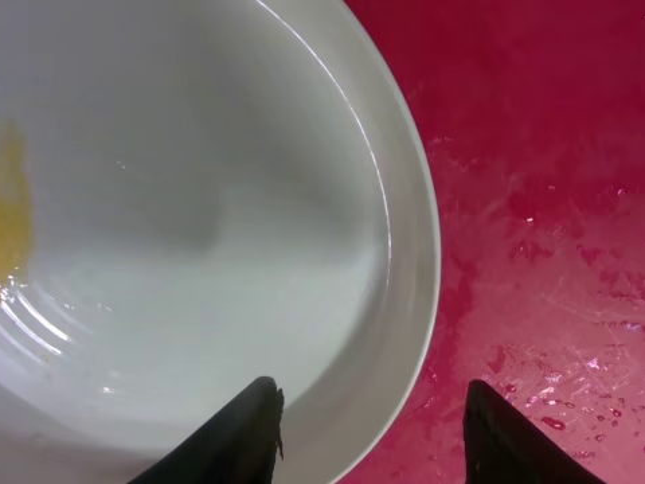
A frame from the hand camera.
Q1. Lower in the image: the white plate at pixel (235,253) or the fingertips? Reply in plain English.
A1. The fingertips are lower in the image.

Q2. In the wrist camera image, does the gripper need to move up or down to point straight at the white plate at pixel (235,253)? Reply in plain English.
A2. Go up to aim at the white plate.

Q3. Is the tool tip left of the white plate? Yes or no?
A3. No.

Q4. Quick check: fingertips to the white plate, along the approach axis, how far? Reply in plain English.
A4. The white plate: 4.7 centimetres.

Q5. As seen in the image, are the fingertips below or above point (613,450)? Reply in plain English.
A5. The fingertips appear above point (613,450) in the image.

